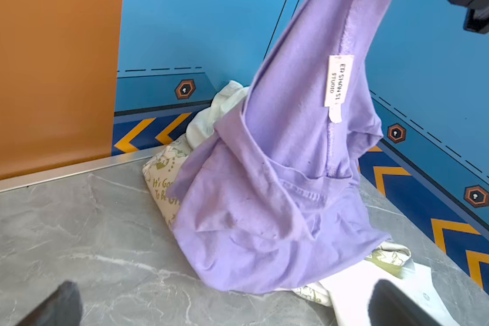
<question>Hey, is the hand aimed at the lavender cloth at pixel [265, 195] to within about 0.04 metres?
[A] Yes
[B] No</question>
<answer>[B] No</answer>
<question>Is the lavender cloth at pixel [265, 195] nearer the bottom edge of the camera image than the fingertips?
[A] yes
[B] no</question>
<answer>[B] no</answer>
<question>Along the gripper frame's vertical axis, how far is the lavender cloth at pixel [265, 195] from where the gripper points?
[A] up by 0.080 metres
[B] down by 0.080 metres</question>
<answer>[B] down by 0.080 metres</answer>
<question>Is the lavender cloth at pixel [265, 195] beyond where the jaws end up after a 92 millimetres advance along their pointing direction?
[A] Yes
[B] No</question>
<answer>[A] Yes</answer>
